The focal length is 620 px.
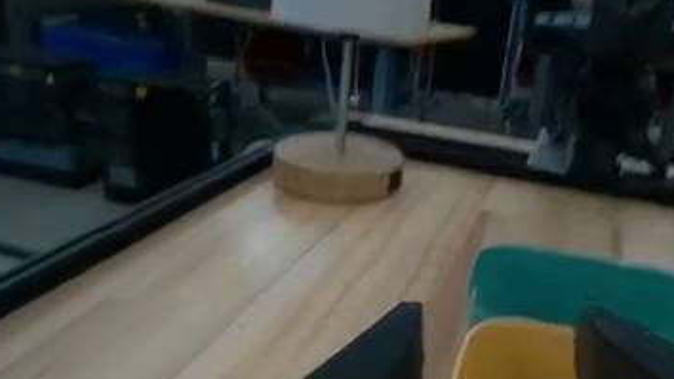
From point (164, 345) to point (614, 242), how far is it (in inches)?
16.49

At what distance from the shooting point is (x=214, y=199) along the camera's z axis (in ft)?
2.072

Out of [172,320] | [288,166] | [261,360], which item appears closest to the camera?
[261,360]

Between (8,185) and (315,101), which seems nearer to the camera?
(8,185)

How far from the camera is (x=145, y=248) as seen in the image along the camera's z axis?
0.528 m

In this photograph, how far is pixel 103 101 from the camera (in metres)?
2.695

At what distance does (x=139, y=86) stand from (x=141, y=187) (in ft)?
1.351

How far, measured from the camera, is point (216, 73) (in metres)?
3.717

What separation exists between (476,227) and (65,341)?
362 mm

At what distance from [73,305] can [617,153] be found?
0.572 meters

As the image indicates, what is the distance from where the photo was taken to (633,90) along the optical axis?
639mm

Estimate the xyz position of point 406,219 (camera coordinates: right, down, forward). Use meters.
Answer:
(0.070, 0.030, 0.605)

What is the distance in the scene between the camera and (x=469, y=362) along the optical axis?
1.001ft

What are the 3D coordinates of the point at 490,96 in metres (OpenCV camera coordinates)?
(0.877, -0.533, 3.463)

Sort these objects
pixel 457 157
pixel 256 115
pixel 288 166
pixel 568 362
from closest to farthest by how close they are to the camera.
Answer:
pixel 568 362, pixel 288 166, pixel 457 157, pixel 256 115

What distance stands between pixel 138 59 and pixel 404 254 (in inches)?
117.23

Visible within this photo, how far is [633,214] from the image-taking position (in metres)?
0.649

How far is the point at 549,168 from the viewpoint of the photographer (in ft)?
2.361

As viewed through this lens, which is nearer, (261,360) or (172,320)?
(261,360)

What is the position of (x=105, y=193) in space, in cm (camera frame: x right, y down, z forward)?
(-94.8, 2.1, 277.0)

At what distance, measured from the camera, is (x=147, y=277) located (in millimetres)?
484

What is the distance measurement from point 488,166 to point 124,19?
11.067 ft
